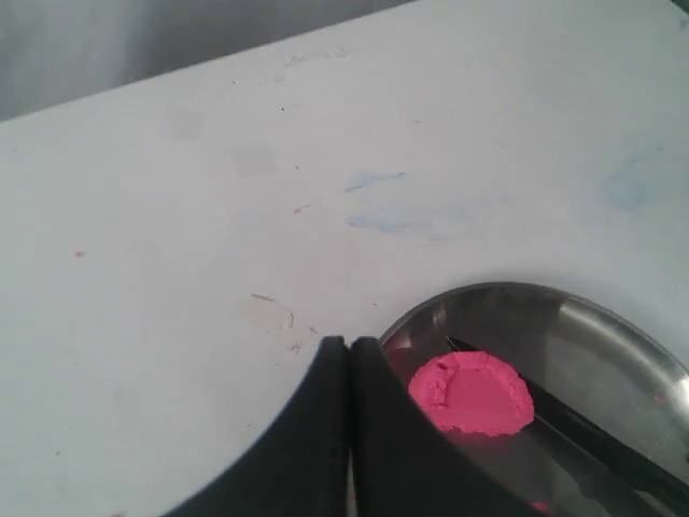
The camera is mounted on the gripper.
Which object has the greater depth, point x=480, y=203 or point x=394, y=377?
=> Point x=480, y=203 is the farther one.
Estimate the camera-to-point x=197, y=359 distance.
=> Approximately 31.7 centimeters.
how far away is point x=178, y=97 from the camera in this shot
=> Roughly 43.5 centimeters.
